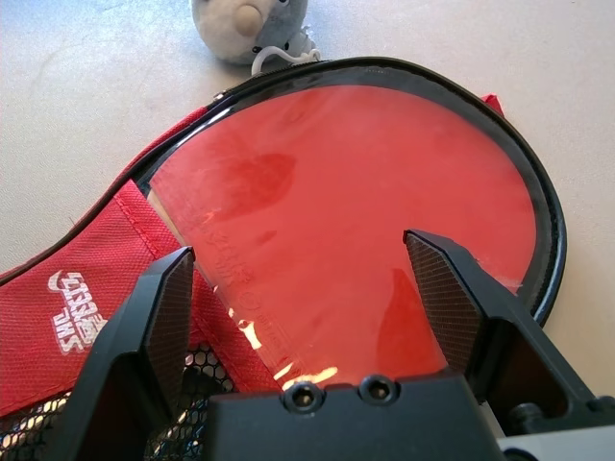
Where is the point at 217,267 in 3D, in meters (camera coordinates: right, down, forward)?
(-0.032, 0.014, 0.144)

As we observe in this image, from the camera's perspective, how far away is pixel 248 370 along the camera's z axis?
0.124 metres

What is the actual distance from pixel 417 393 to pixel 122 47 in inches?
10.18

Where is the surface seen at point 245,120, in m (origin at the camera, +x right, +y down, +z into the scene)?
(-0.027, -0.052, 0.181)

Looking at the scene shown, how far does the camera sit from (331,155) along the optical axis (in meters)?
0.169

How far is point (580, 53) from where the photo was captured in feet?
0.684

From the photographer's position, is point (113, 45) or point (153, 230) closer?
point (153, 230)

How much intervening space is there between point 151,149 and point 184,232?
5.1 centimetres

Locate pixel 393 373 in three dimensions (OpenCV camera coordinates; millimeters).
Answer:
(31, 48, 127)

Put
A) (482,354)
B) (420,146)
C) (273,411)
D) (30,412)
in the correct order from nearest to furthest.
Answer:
(273,411) → (482,354) → (30,412) → (420,146)

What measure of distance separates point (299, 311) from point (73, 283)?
84 millimetres

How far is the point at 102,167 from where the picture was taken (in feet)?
0.621

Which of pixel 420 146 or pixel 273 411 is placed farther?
pixel 420 146

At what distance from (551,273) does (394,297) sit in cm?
6.0

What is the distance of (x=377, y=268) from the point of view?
0.474 ft

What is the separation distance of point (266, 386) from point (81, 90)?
0.657ft

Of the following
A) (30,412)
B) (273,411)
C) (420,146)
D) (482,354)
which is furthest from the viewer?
(420,146)

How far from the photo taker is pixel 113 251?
145 millimetres

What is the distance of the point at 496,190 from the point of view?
0.161 metres

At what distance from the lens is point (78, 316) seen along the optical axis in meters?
0.132

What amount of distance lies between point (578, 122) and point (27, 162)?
27.7cm

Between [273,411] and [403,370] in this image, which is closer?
[273,411]

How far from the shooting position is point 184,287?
11.3cm
